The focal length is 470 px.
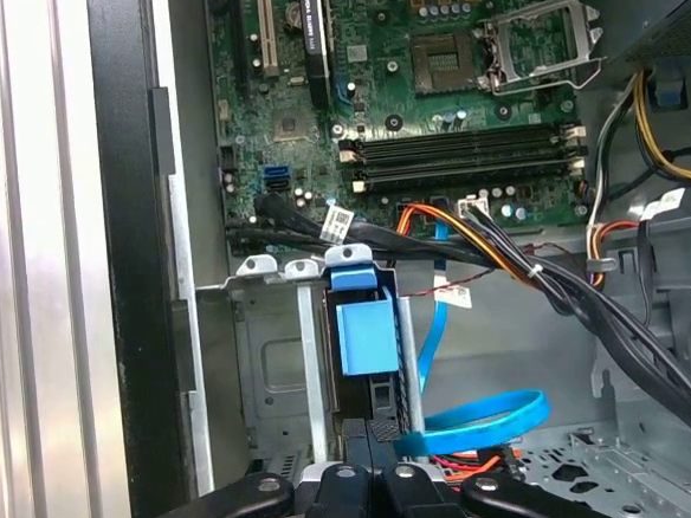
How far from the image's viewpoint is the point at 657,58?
0.961ft

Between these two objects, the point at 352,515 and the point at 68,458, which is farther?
the point at 68,458

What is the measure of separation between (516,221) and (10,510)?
1.330ft

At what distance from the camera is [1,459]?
1.064 ft

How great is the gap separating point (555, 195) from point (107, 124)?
27.4cm

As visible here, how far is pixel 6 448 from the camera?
1.066 feet

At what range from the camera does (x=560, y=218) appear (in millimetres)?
318

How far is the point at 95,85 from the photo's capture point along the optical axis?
0.522ft

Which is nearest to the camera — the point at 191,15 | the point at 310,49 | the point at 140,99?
the point at 140,99

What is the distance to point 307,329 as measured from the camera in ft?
0.575

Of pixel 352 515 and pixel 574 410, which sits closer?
pixel 352 515

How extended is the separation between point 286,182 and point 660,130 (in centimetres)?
26.3

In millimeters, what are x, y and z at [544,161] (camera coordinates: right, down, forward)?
(121, -59, 286)

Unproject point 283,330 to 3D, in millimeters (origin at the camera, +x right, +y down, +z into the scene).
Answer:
(-43, 50, 326)

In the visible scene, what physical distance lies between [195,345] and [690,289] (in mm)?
233

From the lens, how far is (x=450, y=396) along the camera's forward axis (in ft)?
1.080

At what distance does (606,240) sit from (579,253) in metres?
0.032

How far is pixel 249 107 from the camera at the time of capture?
319 millimetres

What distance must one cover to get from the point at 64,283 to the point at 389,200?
0.239 meters

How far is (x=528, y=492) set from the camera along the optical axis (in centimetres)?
10.4

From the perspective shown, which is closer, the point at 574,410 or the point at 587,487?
the point at 587,487

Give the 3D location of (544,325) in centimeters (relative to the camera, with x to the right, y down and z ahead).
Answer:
(14.0, 4.7, 33.2)

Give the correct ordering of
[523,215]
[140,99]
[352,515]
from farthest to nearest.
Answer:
[523,215] → [140,99] → [352,515]
